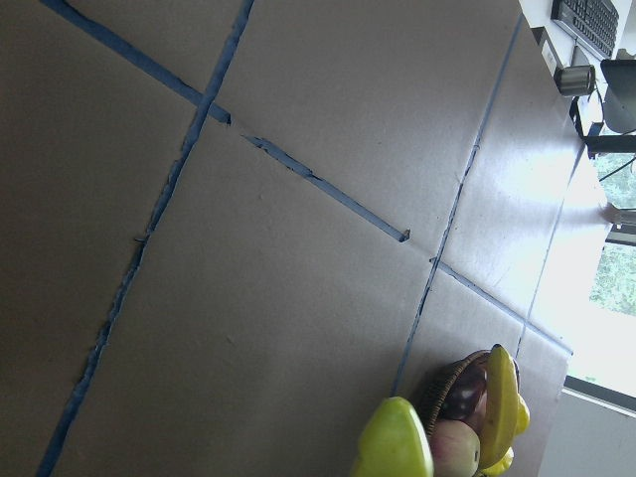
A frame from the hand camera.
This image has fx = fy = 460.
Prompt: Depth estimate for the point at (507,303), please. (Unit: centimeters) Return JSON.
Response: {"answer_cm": 82.1}

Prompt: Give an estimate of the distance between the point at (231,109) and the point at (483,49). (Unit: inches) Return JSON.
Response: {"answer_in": 16.5}

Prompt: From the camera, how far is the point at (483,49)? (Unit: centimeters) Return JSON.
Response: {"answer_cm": 62.0}

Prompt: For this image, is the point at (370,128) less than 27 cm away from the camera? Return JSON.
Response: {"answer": false}

